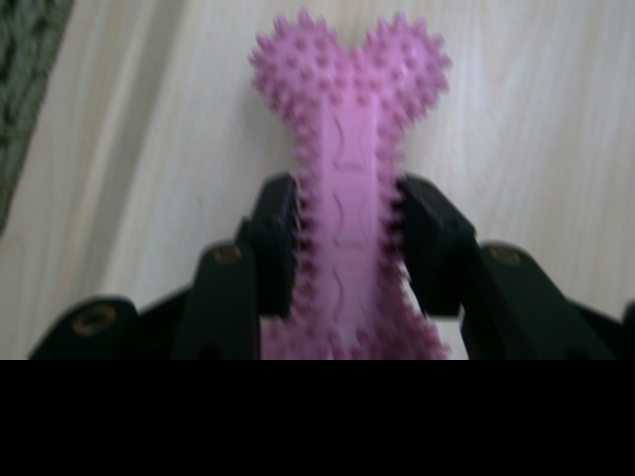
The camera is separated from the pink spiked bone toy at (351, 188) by 0.075 m.
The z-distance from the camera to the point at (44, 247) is 0.120 m.
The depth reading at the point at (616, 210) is 0.118 m.
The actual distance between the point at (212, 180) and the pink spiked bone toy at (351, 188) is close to 0.066 m.
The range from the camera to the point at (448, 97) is 0.122 m.
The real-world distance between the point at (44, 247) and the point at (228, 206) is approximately 0.071 m.
